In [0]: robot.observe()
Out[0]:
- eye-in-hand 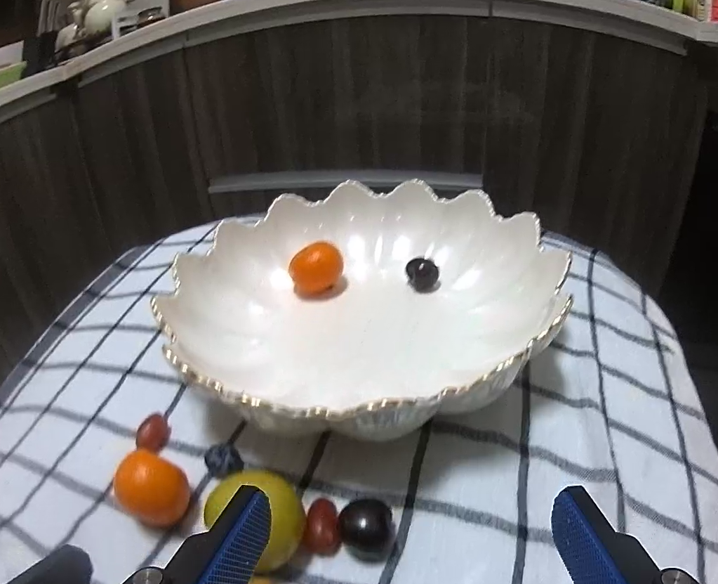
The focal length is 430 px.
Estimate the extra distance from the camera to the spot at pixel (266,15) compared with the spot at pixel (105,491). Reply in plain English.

The spot at pixel (266,15) is farther by 45.8 cm.

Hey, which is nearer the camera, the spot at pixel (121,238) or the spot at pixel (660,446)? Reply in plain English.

The nearer one is the spot at pixel (660,446).

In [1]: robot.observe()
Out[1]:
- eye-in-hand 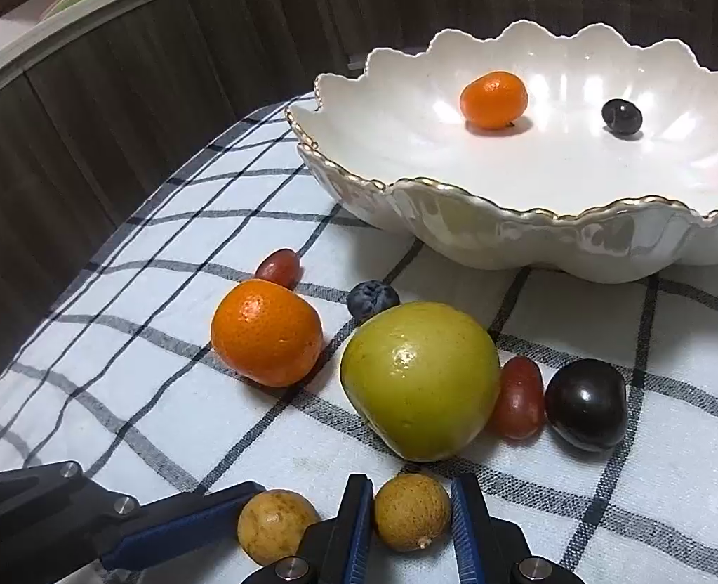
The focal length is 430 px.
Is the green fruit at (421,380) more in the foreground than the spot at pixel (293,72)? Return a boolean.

true

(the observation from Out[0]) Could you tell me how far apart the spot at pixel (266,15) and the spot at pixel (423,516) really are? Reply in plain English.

Somewhere around 82.2 cm.

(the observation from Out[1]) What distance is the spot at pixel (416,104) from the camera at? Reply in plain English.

Estimated at 29.1 cm.

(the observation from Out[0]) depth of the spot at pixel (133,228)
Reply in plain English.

Somewhere near 101.9 cm.

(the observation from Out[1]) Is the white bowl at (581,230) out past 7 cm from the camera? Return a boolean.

true

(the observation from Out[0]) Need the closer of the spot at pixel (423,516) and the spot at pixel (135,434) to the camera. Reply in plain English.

Going with the spot at pixel (423,516).

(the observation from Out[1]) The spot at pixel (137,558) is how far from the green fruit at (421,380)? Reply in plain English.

Just about 10.0 cm.

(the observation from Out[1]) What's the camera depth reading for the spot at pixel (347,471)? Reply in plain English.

Roughly 13.5 cm from the viewpoint.

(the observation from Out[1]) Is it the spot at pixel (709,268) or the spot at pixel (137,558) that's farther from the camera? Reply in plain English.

The spot at pixel (709,268) is further.

